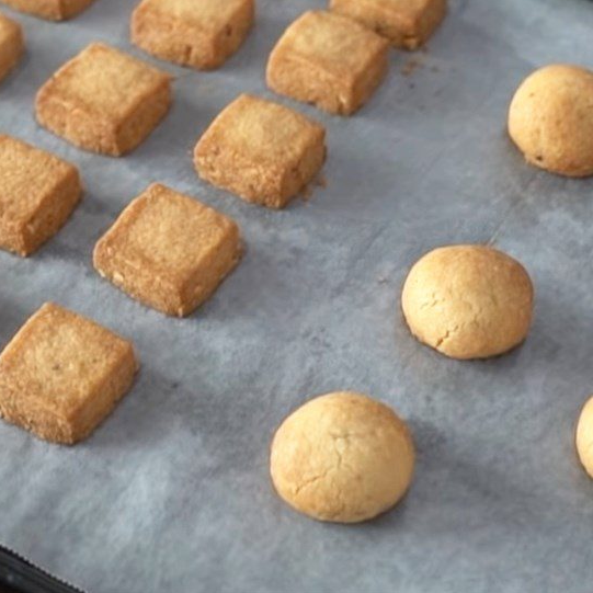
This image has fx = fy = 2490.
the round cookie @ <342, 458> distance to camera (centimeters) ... 65.0
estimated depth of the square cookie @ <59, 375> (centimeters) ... 67.7
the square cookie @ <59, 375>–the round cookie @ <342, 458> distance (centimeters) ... 8.2
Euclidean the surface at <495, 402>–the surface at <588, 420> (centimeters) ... 2.9
